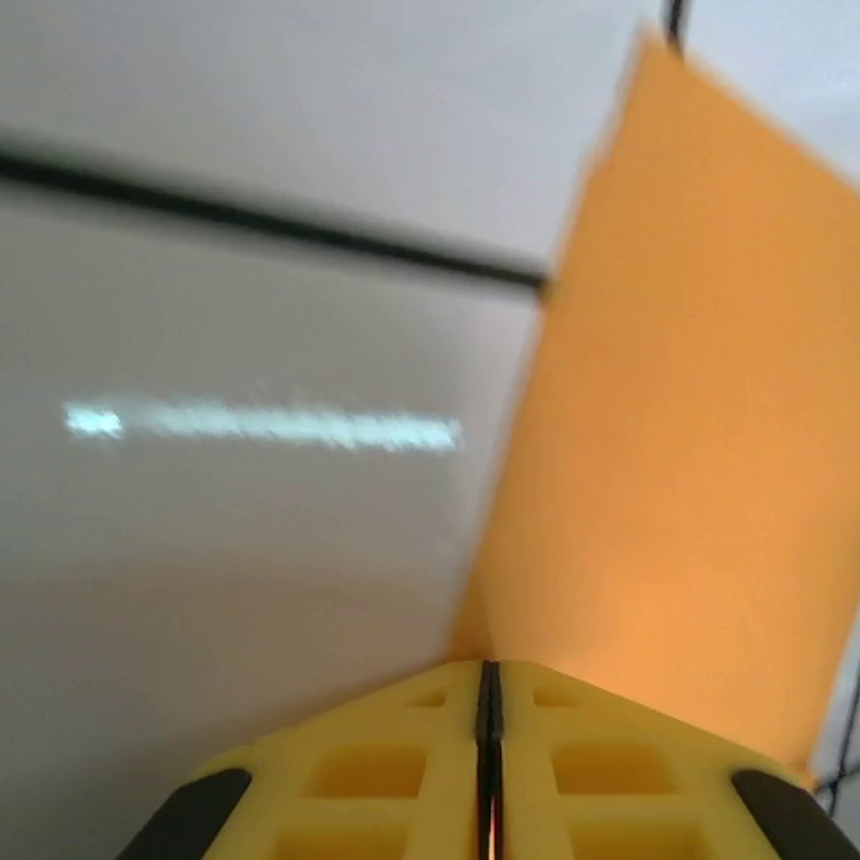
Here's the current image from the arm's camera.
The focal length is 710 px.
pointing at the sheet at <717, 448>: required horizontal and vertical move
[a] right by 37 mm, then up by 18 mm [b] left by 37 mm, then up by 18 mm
[a]
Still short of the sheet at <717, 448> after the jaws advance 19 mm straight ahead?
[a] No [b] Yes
[b]
